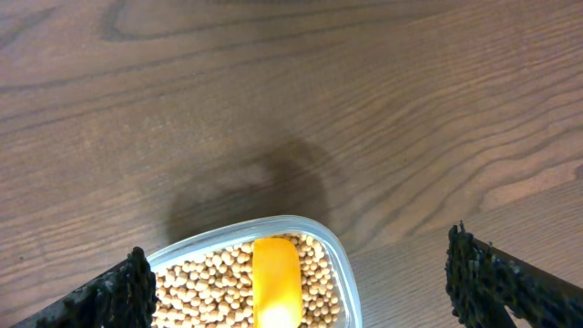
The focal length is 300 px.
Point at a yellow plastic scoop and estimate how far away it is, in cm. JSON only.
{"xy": [278, 303], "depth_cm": 18.3}
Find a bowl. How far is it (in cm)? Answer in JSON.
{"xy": [241, 232], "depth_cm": 20.5}
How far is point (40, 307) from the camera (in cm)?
25.8
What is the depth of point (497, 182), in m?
0.298
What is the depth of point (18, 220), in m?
0.254
